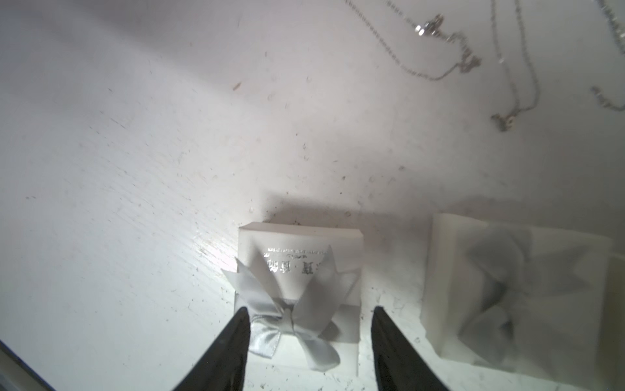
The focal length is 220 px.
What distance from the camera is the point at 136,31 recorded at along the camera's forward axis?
0.594 ft

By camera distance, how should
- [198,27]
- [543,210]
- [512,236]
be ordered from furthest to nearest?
[198,27]
[543,210]
[512,236]

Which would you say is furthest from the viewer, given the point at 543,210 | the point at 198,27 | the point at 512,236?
the point at 198,27

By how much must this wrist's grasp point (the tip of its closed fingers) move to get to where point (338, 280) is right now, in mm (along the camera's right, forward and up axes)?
(14, 24, 6)

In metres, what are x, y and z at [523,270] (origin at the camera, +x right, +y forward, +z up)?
(0.107, 0.110, -0.037)

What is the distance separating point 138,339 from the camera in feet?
0.583

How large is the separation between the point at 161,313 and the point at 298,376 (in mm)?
117

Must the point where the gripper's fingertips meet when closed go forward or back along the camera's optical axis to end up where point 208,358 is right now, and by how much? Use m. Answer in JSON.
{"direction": "back", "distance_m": 0.028}

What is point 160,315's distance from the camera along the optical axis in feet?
0.576

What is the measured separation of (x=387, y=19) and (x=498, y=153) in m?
0.118

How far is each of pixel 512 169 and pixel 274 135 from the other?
0.167 metres

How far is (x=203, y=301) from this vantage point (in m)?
0.172

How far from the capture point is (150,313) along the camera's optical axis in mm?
176

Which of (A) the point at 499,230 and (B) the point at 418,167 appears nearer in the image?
(A) the point at 499,230

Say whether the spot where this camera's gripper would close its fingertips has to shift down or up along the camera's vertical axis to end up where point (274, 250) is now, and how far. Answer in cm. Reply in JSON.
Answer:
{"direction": "up", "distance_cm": 2.1}

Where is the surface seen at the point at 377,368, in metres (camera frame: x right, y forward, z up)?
(0.027, 0.088, -0.065)

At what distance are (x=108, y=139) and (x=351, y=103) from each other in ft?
0.658

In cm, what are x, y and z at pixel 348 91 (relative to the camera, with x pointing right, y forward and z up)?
(2.8, 16.1, 7.0)

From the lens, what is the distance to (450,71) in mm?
154

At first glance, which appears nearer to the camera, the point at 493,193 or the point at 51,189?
the point at 493,193

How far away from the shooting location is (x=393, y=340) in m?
0.074

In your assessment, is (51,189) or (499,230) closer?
(499,230)

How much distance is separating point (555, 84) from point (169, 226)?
0.293m

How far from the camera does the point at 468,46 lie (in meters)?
0.153

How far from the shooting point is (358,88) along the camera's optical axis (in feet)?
0.526

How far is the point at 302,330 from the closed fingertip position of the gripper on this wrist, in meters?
0.027

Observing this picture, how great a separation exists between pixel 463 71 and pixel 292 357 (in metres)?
0.204
